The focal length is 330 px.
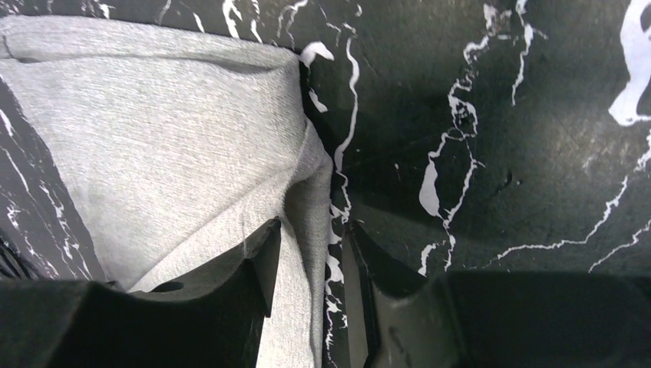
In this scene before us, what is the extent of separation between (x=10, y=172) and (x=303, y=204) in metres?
0.367

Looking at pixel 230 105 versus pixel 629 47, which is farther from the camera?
pixel 230 105

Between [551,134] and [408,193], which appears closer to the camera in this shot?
[551,134]

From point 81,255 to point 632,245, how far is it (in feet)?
1.523

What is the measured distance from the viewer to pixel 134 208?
0.862 ft

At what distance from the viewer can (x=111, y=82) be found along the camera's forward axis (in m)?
0.204

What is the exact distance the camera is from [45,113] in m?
0.251

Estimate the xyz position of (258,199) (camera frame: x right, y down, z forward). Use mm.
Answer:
(-40, 7, 195)

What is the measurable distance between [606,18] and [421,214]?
0.093 meters

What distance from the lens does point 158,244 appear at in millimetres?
278

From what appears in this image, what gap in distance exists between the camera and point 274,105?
0.154 meters

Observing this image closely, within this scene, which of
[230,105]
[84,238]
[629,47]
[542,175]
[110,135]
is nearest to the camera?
[629,47]

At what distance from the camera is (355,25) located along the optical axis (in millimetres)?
127

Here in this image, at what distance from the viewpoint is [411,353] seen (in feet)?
0.169

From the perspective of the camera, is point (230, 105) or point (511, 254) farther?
point (230, 105)

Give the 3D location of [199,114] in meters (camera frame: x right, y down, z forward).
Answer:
(-0.070, -0.040, 0.184)

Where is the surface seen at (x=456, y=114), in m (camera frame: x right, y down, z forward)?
(0.050, -0.028, 0.126)

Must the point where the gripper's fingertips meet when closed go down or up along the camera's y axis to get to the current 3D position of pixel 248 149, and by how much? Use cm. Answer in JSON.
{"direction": "up", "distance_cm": 3.8}

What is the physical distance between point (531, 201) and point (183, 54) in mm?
175

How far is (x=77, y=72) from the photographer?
0.212m

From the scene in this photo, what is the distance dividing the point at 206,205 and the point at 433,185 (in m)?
0.150

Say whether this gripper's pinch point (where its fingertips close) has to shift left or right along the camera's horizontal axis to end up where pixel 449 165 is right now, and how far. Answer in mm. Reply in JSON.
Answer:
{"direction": "right", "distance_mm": 59}

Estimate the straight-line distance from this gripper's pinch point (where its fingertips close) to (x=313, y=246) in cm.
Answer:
4.2

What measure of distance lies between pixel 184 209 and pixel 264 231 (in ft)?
0.437

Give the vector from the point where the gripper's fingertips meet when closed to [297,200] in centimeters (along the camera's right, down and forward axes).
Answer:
(-0.7, -1.1, 2.4)

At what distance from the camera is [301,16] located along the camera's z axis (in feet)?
0.442

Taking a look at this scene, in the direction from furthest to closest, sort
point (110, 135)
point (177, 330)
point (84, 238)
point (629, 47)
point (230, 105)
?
point (84, 238) → point (110, 135) → point (230, 105) → point (629, 47) → point (177, 330)
